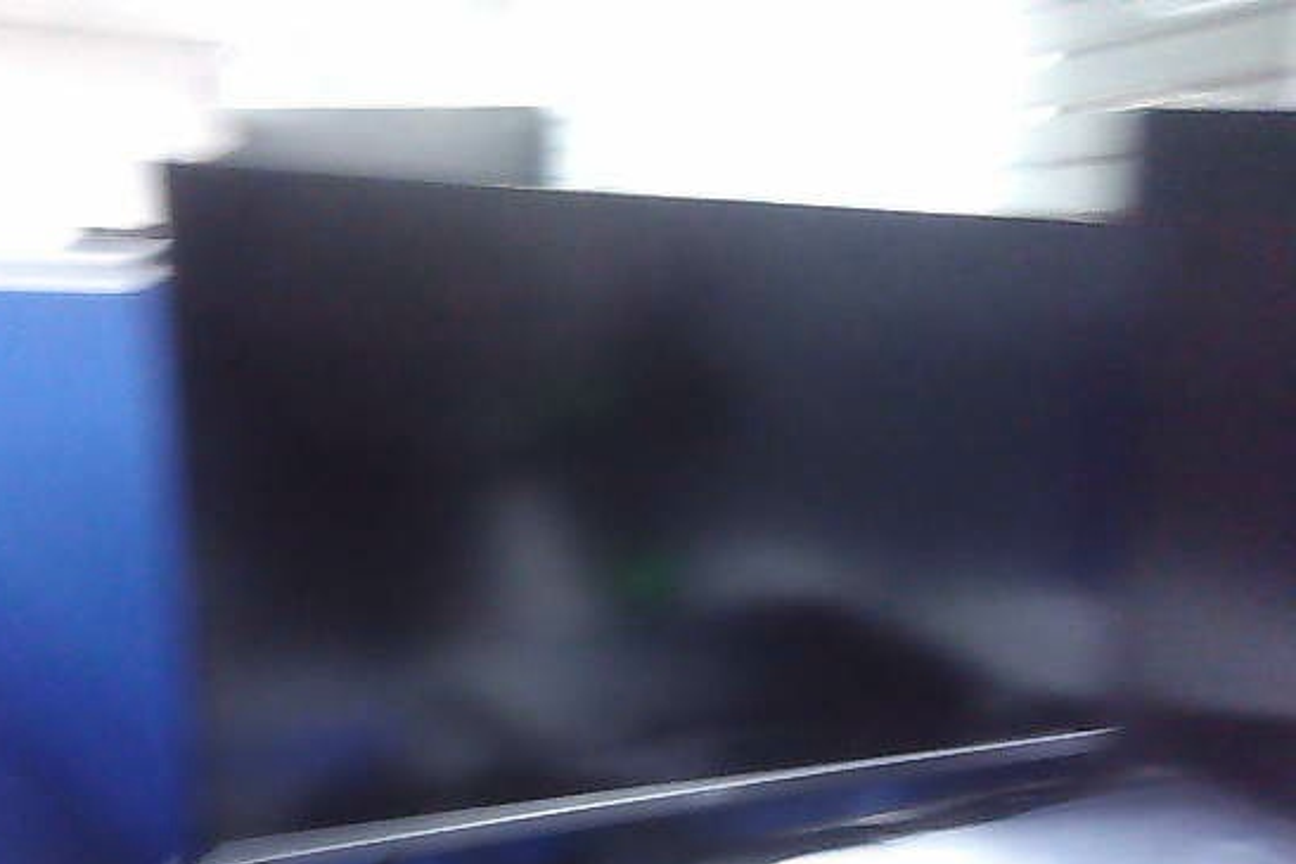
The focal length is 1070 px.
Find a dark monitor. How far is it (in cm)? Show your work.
Location: (593, 491)
Endpoints: (652, 199), (682, 778)
Apparent span = √((682 - 652)² + (778 - 199)²) = 580 px
True span ≈ 33.3 cm
Depth = focal length × true span / apparent span = 1070 × 33.3 / 580 = 61.4 cm
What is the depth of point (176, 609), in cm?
52.8
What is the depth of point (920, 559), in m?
0.68
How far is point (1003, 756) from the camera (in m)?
0.74
